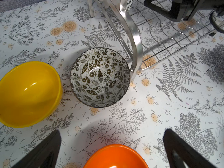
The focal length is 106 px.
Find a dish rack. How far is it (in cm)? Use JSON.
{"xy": [136, 45], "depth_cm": 15.1}
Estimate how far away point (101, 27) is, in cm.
32.5
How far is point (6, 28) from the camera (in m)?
0.304
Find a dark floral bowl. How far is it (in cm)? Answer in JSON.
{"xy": [99, 77], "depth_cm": 25.6}
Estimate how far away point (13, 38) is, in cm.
29.4
